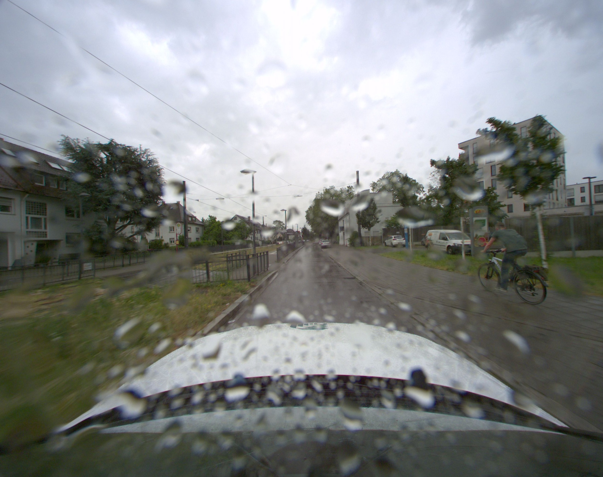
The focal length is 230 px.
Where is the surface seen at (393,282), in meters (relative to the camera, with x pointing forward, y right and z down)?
(7.57, 2.93, 1.50)

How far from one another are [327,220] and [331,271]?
4994 cm

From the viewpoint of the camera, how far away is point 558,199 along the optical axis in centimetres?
4550

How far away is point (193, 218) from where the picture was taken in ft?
202

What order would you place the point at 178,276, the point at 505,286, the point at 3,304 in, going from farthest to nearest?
the point at 178,276, the point at 3,304, the point at 505,286

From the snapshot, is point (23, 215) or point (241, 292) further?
point (23, 215)

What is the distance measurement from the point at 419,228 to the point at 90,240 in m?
39.7

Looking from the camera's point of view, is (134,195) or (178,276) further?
(134,195)

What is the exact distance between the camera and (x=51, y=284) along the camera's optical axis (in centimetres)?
971

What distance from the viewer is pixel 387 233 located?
32.0 metres

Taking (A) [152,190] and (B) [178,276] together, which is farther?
(A) [152,190]

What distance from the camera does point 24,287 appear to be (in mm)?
8742

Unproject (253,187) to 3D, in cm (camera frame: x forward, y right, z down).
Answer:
(994, -231, -216)

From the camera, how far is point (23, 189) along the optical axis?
19.4m

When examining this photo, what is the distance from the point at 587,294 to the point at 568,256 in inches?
495

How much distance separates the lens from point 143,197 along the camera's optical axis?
91.0 feet

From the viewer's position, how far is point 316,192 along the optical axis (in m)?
64.9

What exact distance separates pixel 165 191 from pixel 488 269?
103 feet

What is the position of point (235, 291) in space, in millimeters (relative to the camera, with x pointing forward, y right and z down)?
(6398, -1996, 1509)

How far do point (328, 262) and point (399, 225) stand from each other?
26.8 m

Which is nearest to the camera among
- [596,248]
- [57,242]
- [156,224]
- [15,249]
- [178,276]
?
[178,276]

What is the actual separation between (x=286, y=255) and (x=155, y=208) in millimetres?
18200

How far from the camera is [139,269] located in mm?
14377
